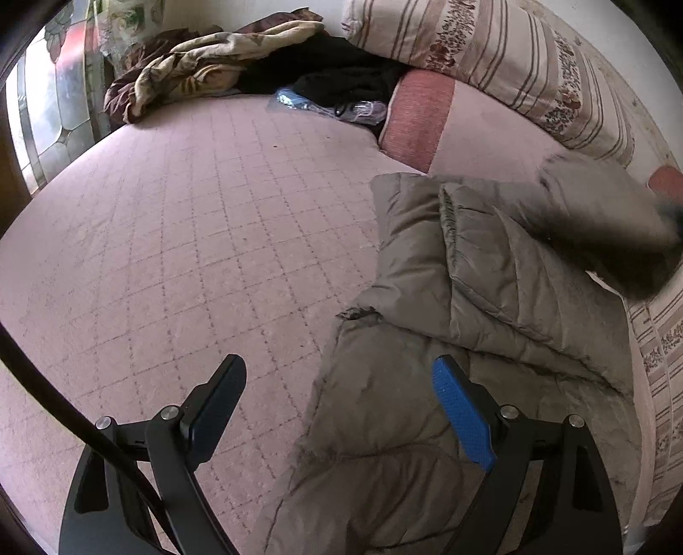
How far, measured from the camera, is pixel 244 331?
0.180 m

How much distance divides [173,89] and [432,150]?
561 millimetres

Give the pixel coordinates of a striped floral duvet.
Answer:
(490, 47)

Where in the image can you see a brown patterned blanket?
(192, 64)

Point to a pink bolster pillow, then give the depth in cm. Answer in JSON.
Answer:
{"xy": [415, 119], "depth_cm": 41.4}

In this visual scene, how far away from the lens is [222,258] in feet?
0.693

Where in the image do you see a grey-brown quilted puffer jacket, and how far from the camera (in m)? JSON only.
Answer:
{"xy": [427, 340], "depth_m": 0.170}

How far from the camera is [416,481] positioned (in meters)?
0.114

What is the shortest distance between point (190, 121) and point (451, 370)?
20.64 inches

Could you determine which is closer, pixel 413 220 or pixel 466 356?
pixel 466 356

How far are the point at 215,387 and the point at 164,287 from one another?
14.5 centimetres

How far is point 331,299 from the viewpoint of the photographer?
21.7 centimetres

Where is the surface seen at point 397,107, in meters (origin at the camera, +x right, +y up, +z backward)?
(0.116, 0.357, -0.434)

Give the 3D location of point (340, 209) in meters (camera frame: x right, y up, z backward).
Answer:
(0.001, 0.086, -0.292)

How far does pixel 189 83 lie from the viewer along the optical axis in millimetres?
361

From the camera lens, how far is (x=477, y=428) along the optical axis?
65 mm

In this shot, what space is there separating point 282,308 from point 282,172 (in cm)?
19.7

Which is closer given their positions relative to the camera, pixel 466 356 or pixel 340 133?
pixel 466 356

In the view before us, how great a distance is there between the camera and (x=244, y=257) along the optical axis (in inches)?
8.60

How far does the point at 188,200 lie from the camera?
0.800ft

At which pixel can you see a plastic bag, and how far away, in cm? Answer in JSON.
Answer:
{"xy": [368, 112], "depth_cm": 45.5}

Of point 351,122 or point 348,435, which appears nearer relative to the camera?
point 348,435
